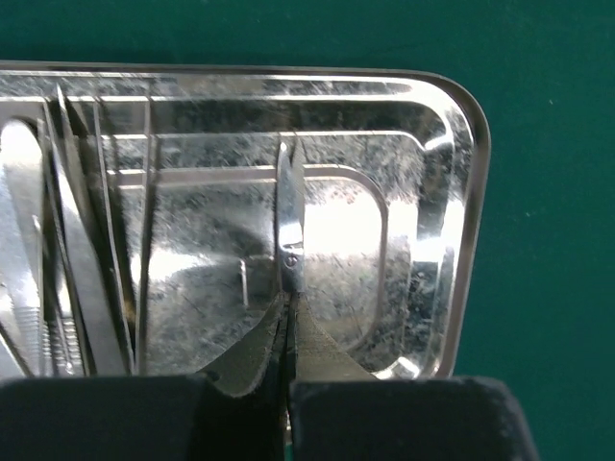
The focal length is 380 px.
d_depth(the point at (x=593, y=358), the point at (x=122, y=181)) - 9.0 cm.
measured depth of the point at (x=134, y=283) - 14.5 cm.
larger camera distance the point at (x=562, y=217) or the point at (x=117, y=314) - The point at (x=562, y=217).
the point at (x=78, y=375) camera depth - 15.4 cm.
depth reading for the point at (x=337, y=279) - 16.4 cm.
